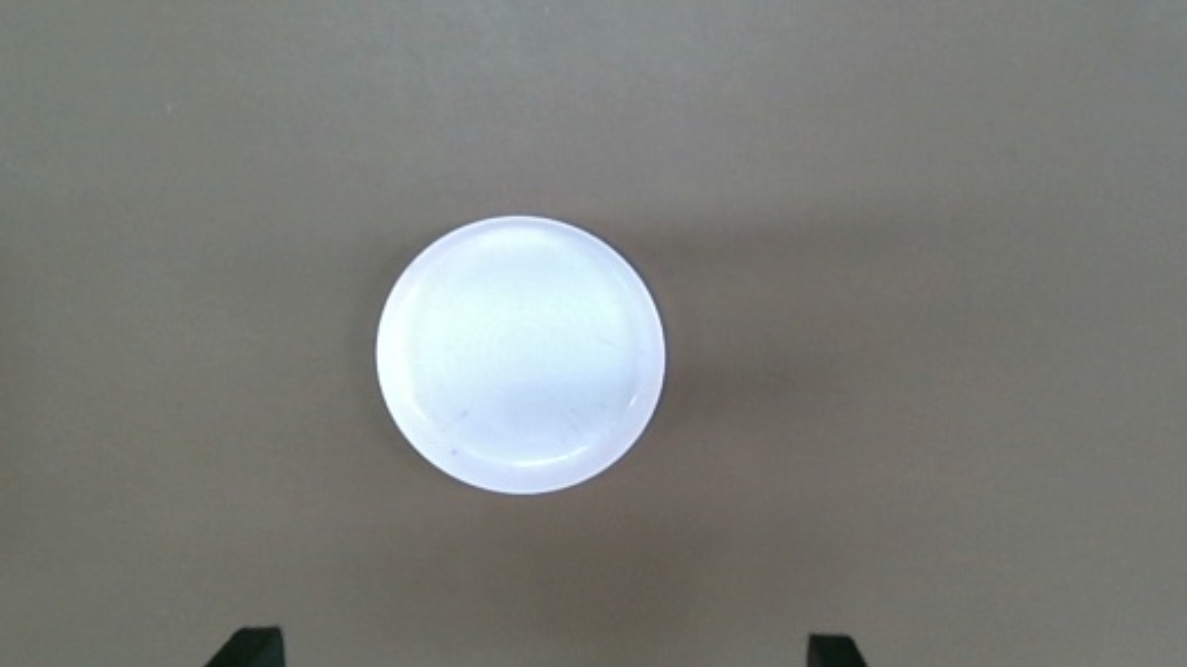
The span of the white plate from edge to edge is nineteen centimetres.
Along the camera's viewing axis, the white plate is fifty-eight centimetres out.
